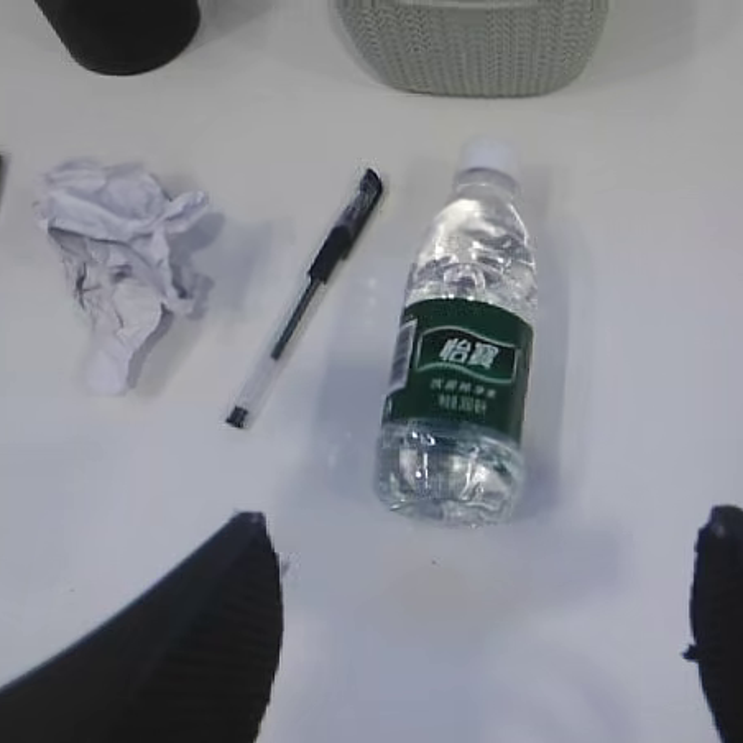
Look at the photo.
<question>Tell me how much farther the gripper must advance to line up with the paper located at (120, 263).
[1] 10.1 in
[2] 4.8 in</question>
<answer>[1] 10.1 in</answer>
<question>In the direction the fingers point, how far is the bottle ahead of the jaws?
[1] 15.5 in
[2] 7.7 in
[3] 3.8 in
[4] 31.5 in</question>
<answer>[2] 7.7 in</answer>
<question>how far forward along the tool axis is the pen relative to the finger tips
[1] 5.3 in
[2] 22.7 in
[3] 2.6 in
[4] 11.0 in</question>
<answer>[4] 11.0 in</answer>
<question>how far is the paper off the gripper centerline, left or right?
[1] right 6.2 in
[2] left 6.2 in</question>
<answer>[2] left 6.2 in</answer>
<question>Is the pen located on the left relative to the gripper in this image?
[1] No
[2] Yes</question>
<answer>[2] Yes</answer>
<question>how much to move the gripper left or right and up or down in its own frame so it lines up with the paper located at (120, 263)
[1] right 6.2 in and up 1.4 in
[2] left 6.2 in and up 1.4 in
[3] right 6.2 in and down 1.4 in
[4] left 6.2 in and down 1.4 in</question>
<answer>[4] left 6.2 in and down 1.4 in</answer>
